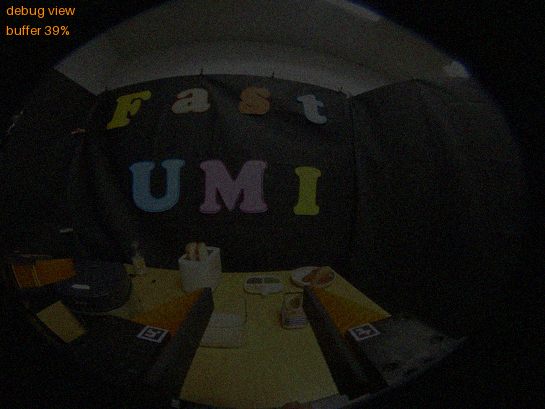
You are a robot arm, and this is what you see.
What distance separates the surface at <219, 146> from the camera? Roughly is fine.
0.91 meters
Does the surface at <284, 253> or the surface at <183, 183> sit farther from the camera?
the surface at <284, 253>
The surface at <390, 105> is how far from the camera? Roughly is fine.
0.99 meters
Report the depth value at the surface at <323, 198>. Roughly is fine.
1.12 meters
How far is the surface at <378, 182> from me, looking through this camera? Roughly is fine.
1.06 meters
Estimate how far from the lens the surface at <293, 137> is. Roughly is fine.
1.07 meters
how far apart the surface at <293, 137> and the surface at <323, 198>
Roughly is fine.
0.47 meters
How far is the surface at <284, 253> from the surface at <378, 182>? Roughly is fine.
0.81 meters
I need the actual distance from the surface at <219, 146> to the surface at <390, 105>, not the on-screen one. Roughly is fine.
1.32 meters
